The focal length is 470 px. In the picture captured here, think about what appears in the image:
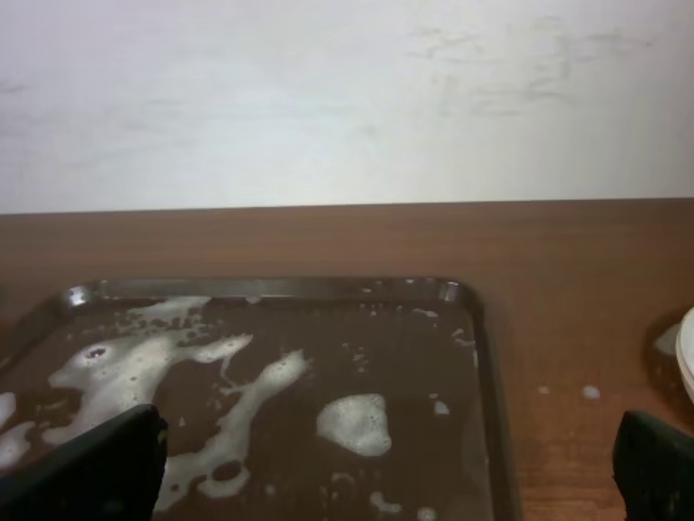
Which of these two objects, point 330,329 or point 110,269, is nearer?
point 330,329

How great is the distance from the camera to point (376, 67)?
54.6 cm

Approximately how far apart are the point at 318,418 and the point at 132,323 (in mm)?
218

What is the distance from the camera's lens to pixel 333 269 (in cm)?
49.0

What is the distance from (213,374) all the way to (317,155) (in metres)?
0.335

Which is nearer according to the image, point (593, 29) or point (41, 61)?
point (593, 29)

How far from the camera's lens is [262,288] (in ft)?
1.502

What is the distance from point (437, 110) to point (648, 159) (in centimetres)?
27.0

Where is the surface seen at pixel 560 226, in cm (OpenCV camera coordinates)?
(24.8, -3.9, 52.4)

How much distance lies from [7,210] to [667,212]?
90.3 centimetres

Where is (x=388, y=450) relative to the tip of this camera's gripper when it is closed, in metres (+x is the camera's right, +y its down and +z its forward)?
(0.018, 0.082, 0.192)

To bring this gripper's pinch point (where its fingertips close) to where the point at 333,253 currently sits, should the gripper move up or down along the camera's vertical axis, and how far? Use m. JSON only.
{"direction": "up", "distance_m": 0.042}

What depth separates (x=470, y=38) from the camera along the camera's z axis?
1.695 ft

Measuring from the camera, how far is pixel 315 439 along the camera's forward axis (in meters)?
0.301

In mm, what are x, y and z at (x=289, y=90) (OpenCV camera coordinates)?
(-68, -206, 575)

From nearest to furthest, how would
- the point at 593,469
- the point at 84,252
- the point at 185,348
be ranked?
1. the point at 593,469
2. the point at 185,348
3. the point at 84,252

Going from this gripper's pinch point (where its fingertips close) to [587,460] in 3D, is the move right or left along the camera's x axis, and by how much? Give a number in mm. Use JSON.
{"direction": "right", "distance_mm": 135}

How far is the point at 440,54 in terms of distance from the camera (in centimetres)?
52.9

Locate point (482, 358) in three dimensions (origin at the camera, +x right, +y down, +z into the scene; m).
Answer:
(0.102, 0.073, 0.346)

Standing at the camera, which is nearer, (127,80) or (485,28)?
(485,28)

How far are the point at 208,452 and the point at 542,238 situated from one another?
39.3cm

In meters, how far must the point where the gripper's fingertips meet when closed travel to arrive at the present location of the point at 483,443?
0.216

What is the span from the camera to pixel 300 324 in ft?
1.337

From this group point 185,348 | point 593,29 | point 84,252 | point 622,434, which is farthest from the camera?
point 84,252

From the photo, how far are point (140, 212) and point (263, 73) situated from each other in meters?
0.272

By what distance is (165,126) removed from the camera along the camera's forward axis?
62.1cm

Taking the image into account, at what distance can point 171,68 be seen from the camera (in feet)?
1.914
